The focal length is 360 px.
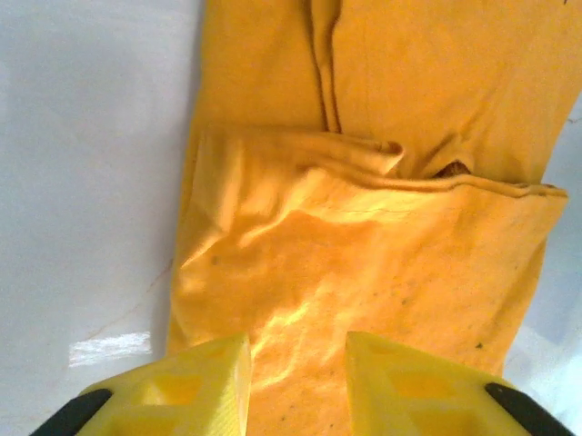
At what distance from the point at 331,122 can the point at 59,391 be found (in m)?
0.147

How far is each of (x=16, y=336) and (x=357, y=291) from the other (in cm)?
13.4

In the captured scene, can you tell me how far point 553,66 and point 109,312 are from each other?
0.264 m

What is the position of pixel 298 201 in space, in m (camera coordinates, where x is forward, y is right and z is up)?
(0.138, 0.003, 0.006)

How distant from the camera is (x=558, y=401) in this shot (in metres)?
0.426

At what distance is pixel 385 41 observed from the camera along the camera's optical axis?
0.148 m

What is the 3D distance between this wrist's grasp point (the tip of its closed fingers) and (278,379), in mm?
78

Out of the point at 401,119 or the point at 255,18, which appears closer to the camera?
the point at 255,18

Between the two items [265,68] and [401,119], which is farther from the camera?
[401,119]

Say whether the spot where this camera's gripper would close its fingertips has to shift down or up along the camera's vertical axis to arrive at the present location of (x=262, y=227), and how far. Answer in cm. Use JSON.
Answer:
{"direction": "up", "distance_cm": 3.1}

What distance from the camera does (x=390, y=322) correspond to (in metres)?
0.189

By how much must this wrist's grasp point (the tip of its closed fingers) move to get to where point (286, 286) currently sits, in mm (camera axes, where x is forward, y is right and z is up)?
(55, -3, 6)

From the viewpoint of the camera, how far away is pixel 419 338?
0.668 ft

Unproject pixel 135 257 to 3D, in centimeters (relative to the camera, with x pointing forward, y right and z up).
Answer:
(12.9, -5.7, -1.5)

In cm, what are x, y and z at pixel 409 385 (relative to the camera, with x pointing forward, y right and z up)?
(7.2, 2.4, -3.4)

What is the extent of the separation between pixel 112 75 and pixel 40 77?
19mm

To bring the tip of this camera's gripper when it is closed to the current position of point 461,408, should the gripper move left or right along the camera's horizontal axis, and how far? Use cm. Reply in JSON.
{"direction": "right", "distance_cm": 2.6}

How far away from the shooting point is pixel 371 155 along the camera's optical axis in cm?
14.5

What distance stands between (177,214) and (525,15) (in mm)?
199

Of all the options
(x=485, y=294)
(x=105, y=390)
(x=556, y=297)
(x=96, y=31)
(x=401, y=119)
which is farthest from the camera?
(x=556, y=297)

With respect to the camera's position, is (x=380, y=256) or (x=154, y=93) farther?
(x=380, y=256)

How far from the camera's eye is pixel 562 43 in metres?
0.205

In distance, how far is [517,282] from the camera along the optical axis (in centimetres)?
23.7

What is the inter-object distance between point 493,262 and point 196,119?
0.189 metres

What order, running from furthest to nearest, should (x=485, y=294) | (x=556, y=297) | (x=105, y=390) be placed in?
(x=556, y=297), (x=485, y=294), (x=105, y=390)

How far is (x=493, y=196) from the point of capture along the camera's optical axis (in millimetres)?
192

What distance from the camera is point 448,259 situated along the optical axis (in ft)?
0.642
